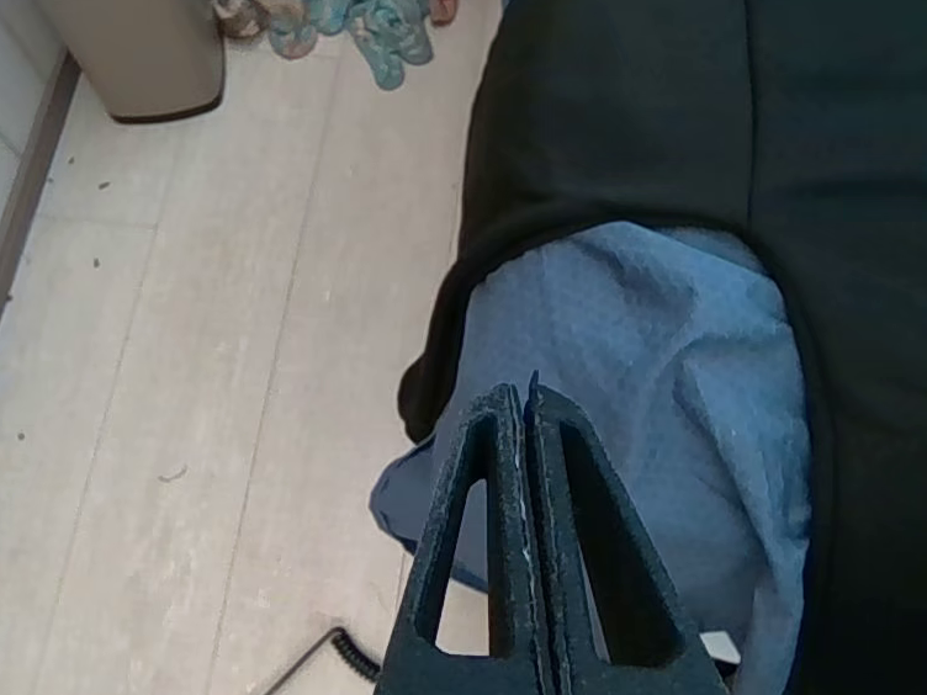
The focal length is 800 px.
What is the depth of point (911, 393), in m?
0.351
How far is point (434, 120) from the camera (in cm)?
111.9
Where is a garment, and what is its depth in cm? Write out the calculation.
Pixel: (631, 313)
Opposite edges: (505, 265), (807, 538)
Apparent span = sqrt((807 - 505)**2 + (538 - 265)**2) = 407 px
Physical span ~ 19.9 cm
Depth = focal length * physical span / apparent span = 800 * 19.9 / 407 = 39.1 cm
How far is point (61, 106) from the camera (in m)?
1.138
